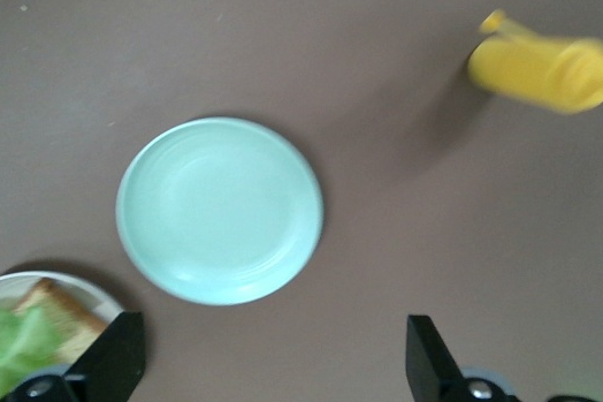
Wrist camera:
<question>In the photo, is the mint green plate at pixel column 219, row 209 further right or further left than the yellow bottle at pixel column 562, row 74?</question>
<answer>left</answer>
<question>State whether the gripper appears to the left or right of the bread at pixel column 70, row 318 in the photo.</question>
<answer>right</answer>
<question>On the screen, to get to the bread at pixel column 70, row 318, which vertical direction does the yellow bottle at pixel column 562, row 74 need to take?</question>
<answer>down</answer>
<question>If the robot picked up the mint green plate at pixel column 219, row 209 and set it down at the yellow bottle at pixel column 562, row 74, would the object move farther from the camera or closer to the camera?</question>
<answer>closer</answer>
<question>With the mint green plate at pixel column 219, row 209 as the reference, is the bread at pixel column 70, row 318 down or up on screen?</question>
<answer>down</answer>
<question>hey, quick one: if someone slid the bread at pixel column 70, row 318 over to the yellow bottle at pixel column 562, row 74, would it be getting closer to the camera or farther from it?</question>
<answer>closer</answer>
